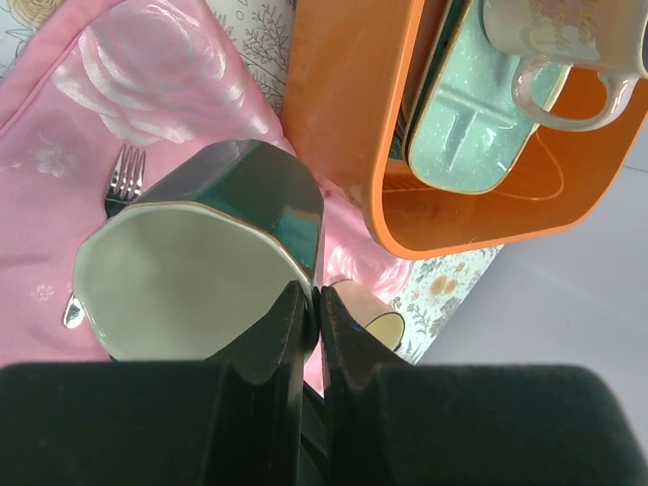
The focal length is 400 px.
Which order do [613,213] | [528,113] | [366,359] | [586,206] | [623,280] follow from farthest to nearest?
[613,213]
[623,280]
[586,206]
[528,113]
[366,359]

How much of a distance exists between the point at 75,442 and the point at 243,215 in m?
0.115

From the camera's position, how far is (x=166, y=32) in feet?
0.863

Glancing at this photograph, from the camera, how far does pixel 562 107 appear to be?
0.479m

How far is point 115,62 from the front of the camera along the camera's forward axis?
27.1 cm

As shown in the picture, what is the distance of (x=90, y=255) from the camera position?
0.130m

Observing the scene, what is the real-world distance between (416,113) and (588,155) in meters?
0.295

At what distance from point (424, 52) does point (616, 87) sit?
0.126m

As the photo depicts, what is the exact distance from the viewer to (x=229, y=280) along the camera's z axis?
0.594ft

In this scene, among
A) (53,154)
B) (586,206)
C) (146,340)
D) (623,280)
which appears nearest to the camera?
(146,340)

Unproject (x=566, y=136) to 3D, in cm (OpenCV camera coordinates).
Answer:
(30.5, -13.4, 47.8)

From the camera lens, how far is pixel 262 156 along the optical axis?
198mm

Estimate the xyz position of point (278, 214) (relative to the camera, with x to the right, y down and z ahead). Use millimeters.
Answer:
(-15, -13, 157)

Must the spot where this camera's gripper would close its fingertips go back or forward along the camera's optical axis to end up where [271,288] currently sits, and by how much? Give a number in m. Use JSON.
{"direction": "forward", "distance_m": 0.025}

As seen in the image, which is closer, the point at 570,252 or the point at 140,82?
the point at 140,82

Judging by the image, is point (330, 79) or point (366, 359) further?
point (330, 79)

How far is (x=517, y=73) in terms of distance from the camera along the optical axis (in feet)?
1.020

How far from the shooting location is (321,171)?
0.312 m

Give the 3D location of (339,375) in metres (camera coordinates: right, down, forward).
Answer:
(0.004, 0.022, 0.068)

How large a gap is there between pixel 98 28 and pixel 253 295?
21.3 cm

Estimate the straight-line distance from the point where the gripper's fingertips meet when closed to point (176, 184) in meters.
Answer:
0.066

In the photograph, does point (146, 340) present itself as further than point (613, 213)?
No

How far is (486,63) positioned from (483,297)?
0.549m

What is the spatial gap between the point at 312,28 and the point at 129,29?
0.126 metres

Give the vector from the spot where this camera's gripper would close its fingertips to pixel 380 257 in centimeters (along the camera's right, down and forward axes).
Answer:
(8.3, -0.4, 35.8)

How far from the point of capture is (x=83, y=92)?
0.269 meters

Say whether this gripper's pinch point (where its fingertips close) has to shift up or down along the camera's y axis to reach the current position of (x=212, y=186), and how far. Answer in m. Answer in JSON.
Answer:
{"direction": "up", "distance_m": 0.040}
